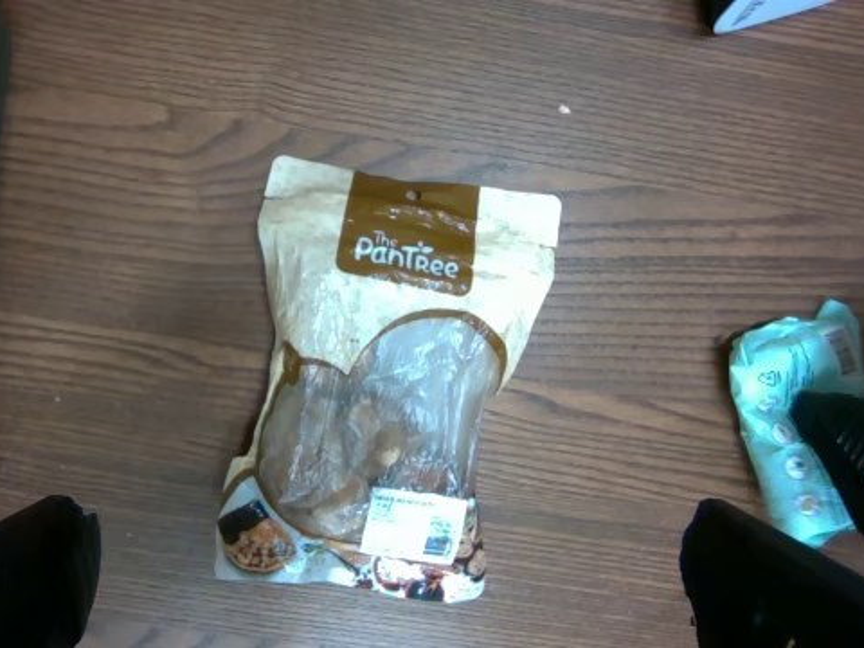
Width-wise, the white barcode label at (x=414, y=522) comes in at 1.9 inches.
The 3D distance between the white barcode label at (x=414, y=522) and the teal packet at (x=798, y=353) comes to 9.1 inches.
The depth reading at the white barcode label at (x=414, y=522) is 11.6 inches.
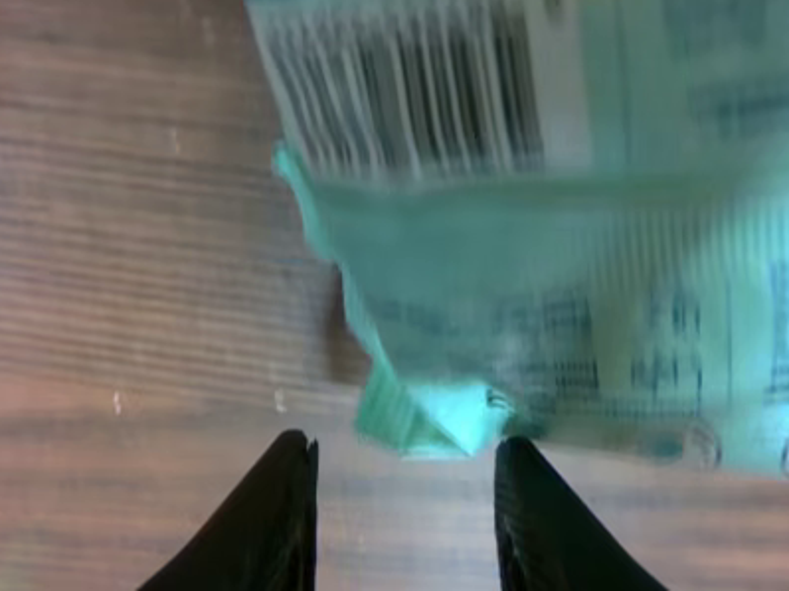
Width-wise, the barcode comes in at 0.6 inches.
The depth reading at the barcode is 2.1 inches.
